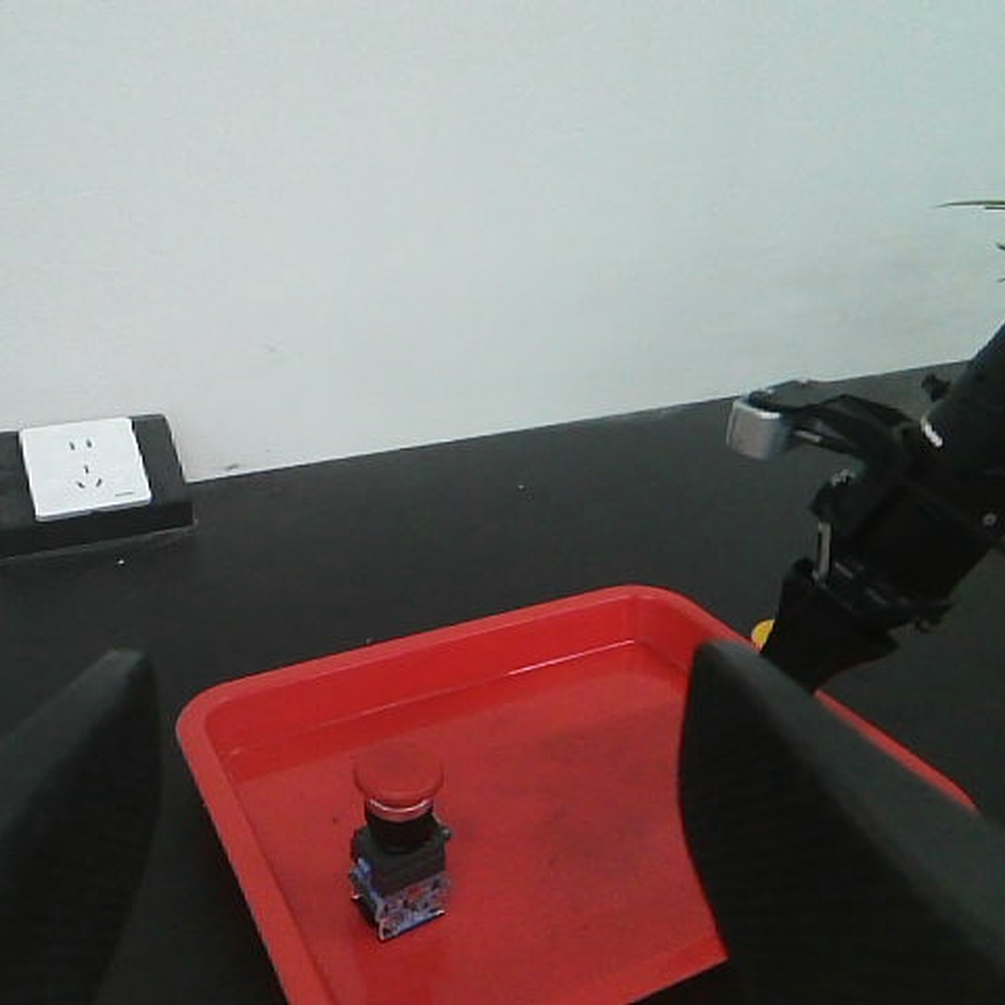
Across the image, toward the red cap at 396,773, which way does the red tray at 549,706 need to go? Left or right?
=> left
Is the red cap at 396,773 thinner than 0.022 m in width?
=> Nope
